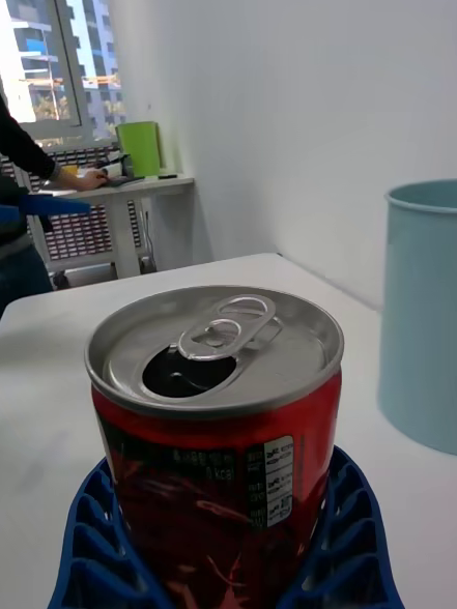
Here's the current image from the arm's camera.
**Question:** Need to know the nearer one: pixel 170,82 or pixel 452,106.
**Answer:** Pixel 452,106 is closer.

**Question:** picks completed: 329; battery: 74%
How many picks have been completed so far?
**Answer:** So far, 329 picks have been completed.

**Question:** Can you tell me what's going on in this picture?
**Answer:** A blue gripper is around an opened red drink can near a white table with a light blue container on it, while someone stands by another desk near a window.

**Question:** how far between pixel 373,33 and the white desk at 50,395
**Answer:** 63.1 cm or so.

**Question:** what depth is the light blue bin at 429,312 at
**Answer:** Close to 33.7 cm.

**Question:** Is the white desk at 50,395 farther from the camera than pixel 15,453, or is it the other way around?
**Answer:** The white desk at 50,395 is the farther one.

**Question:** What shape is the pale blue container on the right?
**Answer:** Round, like a cylinder

